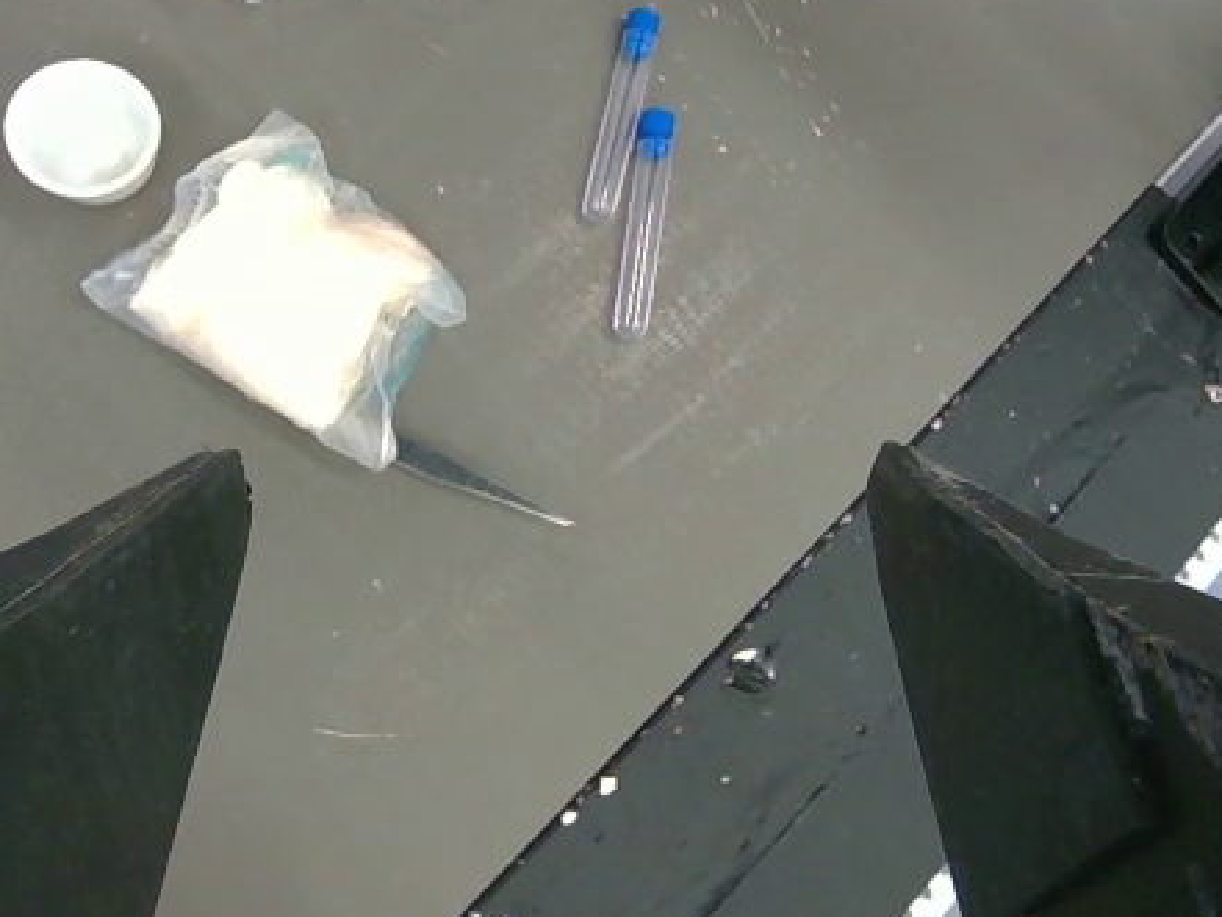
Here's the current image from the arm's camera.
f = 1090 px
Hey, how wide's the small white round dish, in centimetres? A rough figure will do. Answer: ~5cm
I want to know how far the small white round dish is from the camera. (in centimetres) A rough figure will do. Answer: ~34cm
